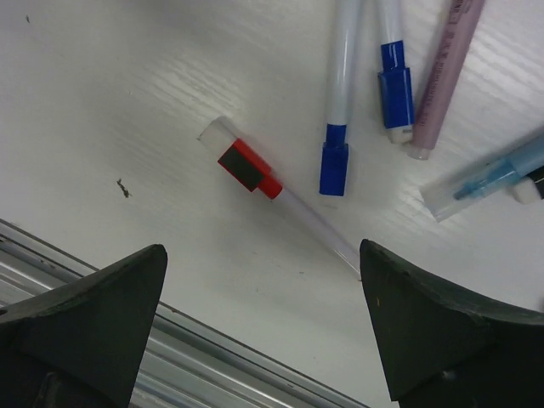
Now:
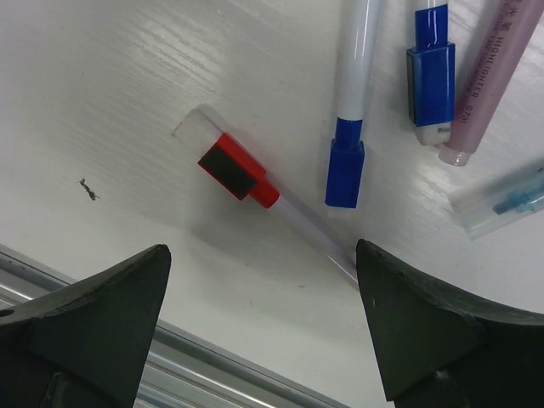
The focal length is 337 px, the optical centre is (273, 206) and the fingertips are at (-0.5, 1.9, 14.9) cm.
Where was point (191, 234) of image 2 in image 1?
[207, 225]
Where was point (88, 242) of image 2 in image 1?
[117, 236]
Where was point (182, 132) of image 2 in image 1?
[205, 137]
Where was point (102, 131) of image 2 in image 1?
[140, 138]
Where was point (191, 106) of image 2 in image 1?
[213, 117]
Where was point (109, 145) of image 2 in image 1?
[144, 150]
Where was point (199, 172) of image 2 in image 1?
[218, 170]
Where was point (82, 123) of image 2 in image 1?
[124, 133]
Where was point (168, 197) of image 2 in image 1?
[190, 192]
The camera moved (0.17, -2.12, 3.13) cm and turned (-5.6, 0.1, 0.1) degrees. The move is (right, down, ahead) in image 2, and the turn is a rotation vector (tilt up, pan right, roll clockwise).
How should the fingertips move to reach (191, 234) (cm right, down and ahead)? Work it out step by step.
Match in image 1: (207, 225)
Lens distortion: small
Without the rotation = (207, 225) rotated by (5.6, -0.1, -0.1) degrees = (206, 192)
Parallax in y = 192 - 234 = -42 px
Pixels from centre = 192 - 206 = -14 px
Depth = (focal length * move down - pixels from centre * move ahead) / parallax = (337 * (-2.12) - (-14) * 3.13) / (-42) = (-714.44 - (-43.82)) / (-42) = -670.62 / (-42) = 16.0 cm
Right of the camera = (x - centre x) * depth / focal length = (191 - 273) * 16.0 / 337 = -3.9 cm
Down from the camera = (y - centre y) * depth / focal length = (234 - 206) * 16.0 / 337 = 1.3 cm
From the fingertips = (right, down, depth) - fingertips = (-3.9, 1.3, 16.0) - (-0.5, 1.9, 14.9) = (-3.4, -0.6, 1.1) cm
Would closing now pinch that exact spot? maybe
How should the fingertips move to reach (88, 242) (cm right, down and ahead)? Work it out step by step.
Match in image 1: (117, 236)
Lens distortion: small
Without the rotation = (117, 236) rotated by (5.6, -0.1, -0.1) degrees = (117, 203)
Parallax in y = 203 - 242 = -39 px
Pixels from centre = 203 - 206 = -3 px
Depth = (focal length * move down - pixels from centre * move ahead) / parallax = (337 * (-2.12) - (-3) * 3.13) / (-39) = (-714.44 - (-9.39)) / (-39) = -705.05 / (-39) = 18.1 cm
Right of the camera = (x - centre x) * depth / focal length = (88 - 273) * 18.1 / 337 = -9.9 cm
Down from the camera = (y - centre y) * depth / focal length = (242 - 206) * 18.1 / 337 = 1.9 cm
From the fingertips = (right, down, depth) - fingertips = (-9.9, 1.9, 18.1) - (-0.5, 1.9, 14.9) = (-9.4, 0.0, 3.2) cm
Would closing now pinch that exact spot? no
